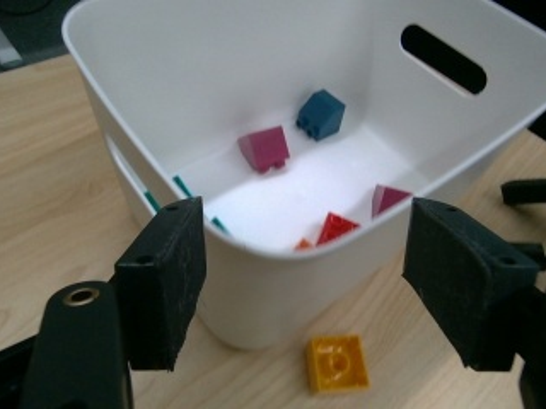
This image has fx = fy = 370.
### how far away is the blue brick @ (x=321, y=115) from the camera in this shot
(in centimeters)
34.3 centimetres.

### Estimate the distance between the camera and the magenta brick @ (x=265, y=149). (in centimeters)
30.9 centimetres.

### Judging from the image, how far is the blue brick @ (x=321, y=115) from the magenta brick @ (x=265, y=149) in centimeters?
7.1 centimetres.

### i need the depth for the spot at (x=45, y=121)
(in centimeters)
32.8 centimetres.

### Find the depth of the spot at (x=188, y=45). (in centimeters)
24.2 centimetres.

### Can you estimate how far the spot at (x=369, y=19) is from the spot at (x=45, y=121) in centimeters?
29.9 centimetres.

